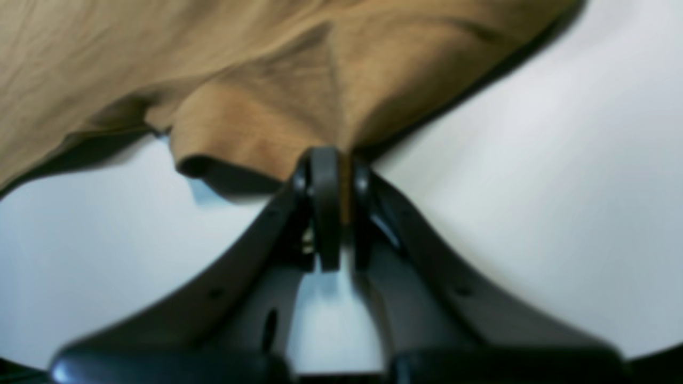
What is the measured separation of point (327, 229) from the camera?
99 mm

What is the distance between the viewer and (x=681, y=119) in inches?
3.86

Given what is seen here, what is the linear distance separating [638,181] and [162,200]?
21.1cm

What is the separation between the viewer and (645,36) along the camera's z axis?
104mm

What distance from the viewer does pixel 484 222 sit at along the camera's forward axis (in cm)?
11.2

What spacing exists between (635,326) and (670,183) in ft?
0.163

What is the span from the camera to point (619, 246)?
10.0cm

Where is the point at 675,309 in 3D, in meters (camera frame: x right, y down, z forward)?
(0.110, 0.039, 0.094)

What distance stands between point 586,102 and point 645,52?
0.026 m

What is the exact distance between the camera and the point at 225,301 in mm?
55

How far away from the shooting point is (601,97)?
0.347ft

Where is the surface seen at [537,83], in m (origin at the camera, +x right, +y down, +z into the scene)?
(0.075, -0.042, 0.112)

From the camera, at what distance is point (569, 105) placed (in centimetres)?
10.8

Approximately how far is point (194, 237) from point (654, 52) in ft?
0.685

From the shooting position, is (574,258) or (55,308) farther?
(55,308)

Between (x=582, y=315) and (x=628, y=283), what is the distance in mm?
18

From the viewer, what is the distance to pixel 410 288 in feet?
0.224

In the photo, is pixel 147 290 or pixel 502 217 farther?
pixel 147 290

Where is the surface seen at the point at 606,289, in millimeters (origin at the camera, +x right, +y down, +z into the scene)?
(91, 34, 100)

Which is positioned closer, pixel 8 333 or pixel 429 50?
pixel 429 50
